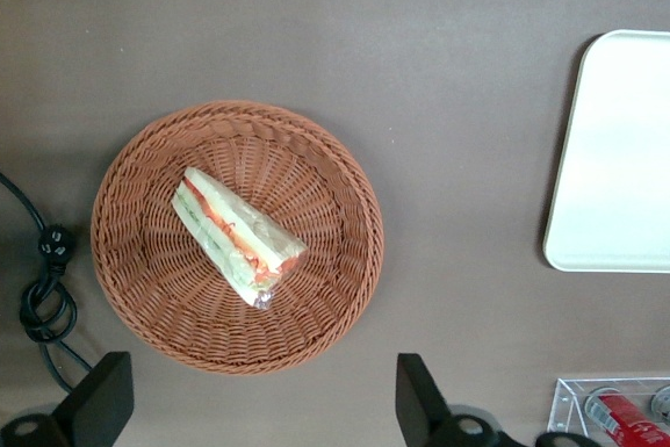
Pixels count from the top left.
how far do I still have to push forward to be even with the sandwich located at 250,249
9.2 inches
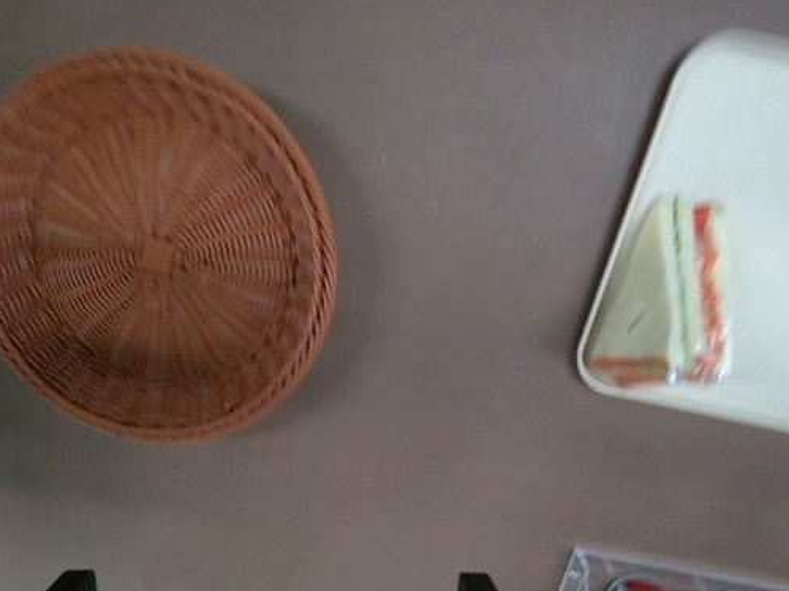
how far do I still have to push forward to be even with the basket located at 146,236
13.9 inches
